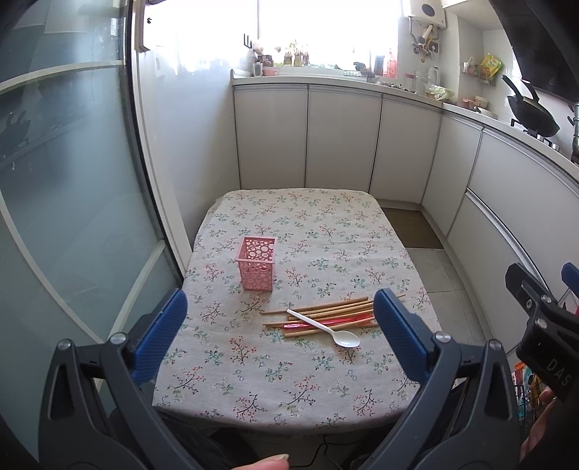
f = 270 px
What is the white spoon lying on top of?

The white spoon is lying across some wooden and red sticks or utensil handles on the table.

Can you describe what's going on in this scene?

A table with a floral covering stands in a bright kitchen, with a pink perforated holder and a loose group of long utensils on it. Pale cabinets and a cluttered counter run along the back and right, and a large frosted glass panel is on the left. Dark robot parts and two blue gripper tips show in the foreground.

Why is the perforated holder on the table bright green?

It isn't green; it's pink.

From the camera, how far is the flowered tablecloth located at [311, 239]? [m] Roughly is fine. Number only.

0.62

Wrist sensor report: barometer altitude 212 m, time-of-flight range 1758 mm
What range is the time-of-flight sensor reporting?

The time-of-flight sensor is reporting a range of 1758 mm.

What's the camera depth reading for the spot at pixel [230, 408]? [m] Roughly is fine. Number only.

0.26

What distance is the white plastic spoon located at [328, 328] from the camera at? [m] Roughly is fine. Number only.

0.38

